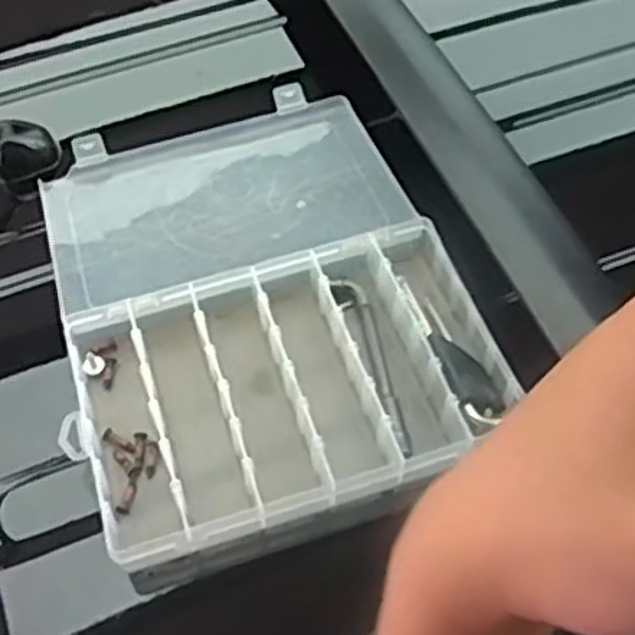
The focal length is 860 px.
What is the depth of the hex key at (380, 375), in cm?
60.0
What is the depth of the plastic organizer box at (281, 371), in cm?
64.0
